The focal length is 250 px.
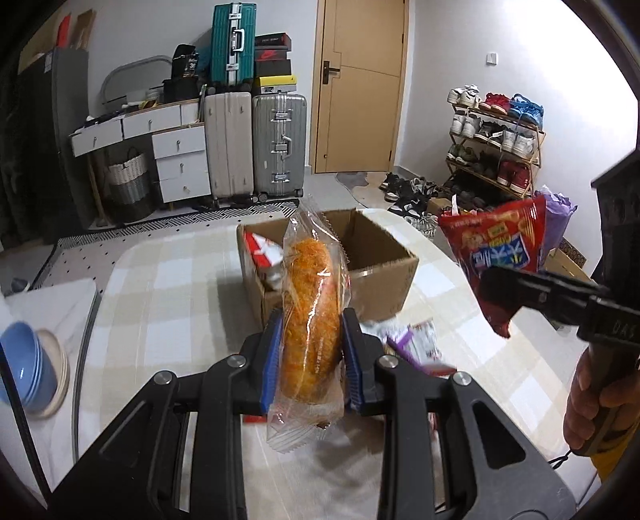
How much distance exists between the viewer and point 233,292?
394 mm

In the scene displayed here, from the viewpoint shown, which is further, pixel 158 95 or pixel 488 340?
pixel 158 95

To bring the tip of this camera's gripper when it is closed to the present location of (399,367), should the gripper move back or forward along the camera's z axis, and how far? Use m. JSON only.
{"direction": "back", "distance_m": 0.059}

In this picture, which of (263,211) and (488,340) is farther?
(263,211)

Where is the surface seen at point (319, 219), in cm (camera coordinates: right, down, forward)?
(0.4, -2.3, 16.6)

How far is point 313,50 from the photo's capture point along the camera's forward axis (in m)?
1.673

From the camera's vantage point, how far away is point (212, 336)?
1.038 feet

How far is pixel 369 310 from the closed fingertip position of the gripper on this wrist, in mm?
231

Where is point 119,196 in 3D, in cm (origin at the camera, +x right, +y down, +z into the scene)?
(-140.1, -41.1, 132.5)

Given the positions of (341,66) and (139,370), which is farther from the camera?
(341,66)

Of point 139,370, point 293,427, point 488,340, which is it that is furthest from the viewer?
point 488,340

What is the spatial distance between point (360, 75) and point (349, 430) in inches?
105.72

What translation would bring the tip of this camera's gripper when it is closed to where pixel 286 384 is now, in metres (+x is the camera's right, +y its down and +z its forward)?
(-0.011, 0.021, -0.036)

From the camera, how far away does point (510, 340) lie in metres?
0.312

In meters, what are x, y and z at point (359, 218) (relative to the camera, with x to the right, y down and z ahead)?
(0.081, -0.063, 0.436)

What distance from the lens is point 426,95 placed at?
2.023 m

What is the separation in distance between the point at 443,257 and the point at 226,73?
1.624 m

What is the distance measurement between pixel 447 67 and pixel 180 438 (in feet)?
9.148

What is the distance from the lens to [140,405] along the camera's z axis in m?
0.049

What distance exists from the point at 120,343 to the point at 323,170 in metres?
2.482

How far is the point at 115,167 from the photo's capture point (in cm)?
118.3

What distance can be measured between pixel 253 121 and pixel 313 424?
5.698ft

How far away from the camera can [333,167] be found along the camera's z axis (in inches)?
99.28

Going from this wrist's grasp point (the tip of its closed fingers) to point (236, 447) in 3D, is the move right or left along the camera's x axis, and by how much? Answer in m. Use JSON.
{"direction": "left", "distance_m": 0.019}

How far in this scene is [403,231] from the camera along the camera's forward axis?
0.575 m

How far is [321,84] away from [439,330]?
91.85 inches

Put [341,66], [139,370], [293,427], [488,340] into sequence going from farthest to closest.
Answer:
[341,66] → [488,340] → [139,370] → [293,427]
